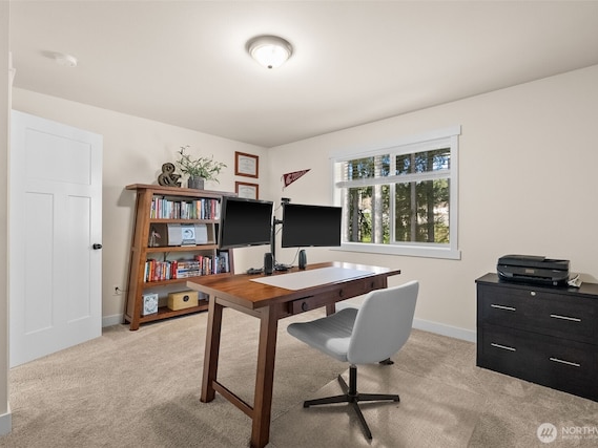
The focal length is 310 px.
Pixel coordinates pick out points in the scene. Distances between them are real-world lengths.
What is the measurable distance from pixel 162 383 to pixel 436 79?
319 cm

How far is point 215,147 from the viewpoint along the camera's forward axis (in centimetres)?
436

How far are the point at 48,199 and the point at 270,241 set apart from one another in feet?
6.52

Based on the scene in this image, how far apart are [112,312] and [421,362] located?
320 cm

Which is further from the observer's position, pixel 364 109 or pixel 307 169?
pixel 307 169

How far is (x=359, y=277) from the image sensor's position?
2.14m

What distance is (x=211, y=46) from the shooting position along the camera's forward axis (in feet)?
7.02

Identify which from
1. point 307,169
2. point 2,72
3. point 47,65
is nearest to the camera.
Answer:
point 2,72

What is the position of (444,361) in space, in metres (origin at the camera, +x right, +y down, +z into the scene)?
(1.19, 1.13, 2.56)

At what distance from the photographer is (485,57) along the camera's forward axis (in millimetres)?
2265

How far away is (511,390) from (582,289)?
0.86 m

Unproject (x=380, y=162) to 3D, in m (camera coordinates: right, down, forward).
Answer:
(0.99, -0.75, 3.76)

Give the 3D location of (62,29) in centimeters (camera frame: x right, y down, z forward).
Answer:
(-150, -123, 196)

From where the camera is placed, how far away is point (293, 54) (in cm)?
223

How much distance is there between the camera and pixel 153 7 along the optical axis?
176cm

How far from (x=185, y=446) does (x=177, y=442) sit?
6 cm

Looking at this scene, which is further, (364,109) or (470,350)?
(364,109)

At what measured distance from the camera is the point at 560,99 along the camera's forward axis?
2.53m

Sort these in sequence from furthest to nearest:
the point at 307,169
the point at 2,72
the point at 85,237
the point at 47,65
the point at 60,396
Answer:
the point at 307,169 → the point at 85,237 → the point at 47,65 → the point at 60,396 → the point at 2,72

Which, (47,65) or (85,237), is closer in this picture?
(47,65)

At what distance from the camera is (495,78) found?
2.59 meters

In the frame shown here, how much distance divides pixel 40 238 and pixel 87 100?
4.76ft

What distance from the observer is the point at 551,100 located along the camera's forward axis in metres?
2.57
